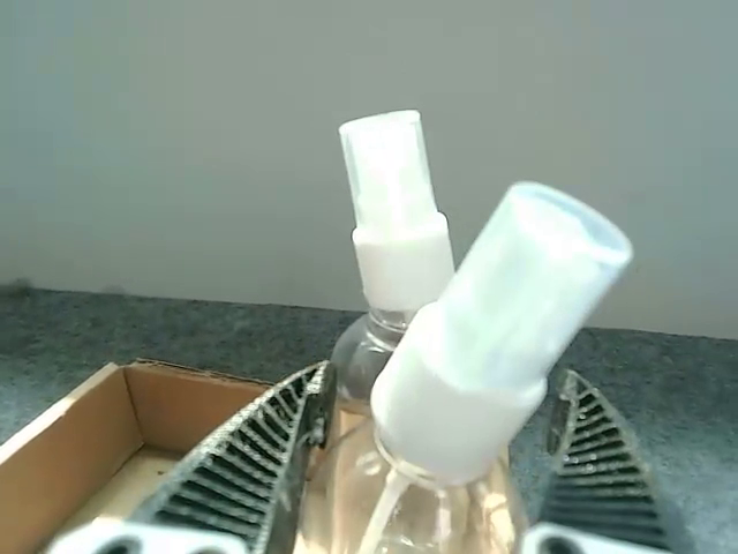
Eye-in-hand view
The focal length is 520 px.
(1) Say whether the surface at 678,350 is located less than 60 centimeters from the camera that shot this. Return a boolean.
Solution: true
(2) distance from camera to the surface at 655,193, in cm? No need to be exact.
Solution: 29 centimeters
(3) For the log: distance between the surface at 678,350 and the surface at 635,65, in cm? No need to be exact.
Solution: 16 centimeters
